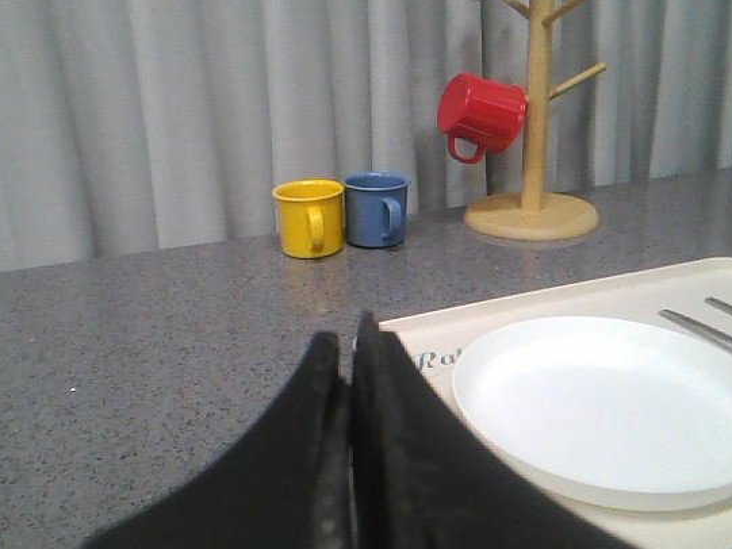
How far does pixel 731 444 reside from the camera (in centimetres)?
38.1

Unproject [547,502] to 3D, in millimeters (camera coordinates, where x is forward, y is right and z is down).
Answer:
(69, 18, 23)

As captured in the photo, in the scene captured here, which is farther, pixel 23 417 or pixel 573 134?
pixel 573 134

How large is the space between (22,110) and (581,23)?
65.5cm

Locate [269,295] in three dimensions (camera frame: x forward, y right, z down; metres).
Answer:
(0.620, -0.090, 0.019)

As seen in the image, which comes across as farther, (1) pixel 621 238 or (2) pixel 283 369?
(1) pixel 621 238

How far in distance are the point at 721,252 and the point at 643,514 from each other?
41.2 centimetres

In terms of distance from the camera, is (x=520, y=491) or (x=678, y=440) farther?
(x=678, y=440)

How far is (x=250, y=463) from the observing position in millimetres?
76

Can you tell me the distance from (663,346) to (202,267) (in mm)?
445

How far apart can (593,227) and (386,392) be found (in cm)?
70.0

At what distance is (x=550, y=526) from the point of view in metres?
0.065

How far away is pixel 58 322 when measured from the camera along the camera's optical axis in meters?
0.589

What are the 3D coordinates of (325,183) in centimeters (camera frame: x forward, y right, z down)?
(72.7, -4.5, -10.1)

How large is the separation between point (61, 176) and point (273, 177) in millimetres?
227

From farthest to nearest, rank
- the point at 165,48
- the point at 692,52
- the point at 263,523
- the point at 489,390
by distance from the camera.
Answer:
the point at 692,52 > the point at 165,48 > the point at 489,390 > the point at 263,523

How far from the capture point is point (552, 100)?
81.8cm

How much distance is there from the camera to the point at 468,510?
0.220 feet

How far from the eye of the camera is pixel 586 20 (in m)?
0.823

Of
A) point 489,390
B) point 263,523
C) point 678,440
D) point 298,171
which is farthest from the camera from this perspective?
point 298,171

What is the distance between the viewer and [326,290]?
62.3cm

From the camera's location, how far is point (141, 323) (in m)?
0.578

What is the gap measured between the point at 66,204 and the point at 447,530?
2.389 feet
